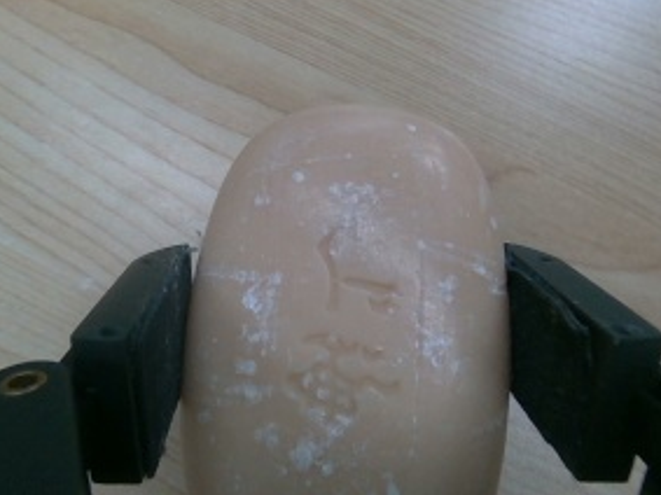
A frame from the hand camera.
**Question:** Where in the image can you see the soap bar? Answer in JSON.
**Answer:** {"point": [344, 325]}

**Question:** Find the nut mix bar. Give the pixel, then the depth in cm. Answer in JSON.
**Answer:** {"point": null, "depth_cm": null}

